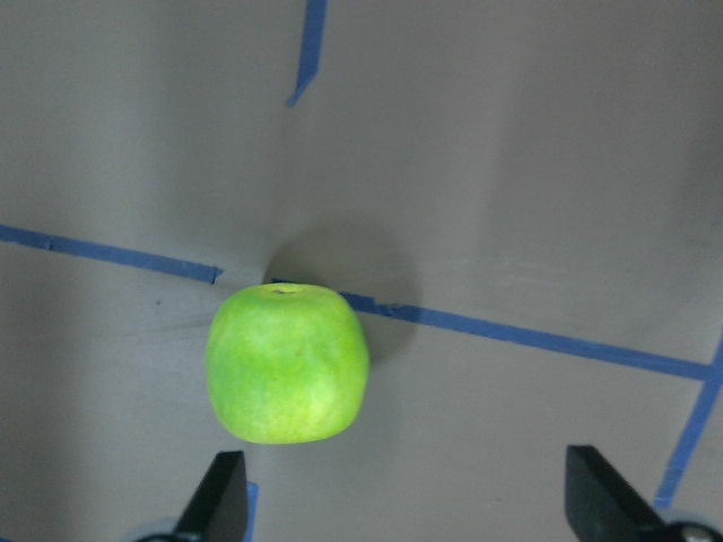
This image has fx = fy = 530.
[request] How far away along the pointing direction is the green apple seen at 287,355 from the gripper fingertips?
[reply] 2.9 inches
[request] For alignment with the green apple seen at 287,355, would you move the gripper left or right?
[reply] Left
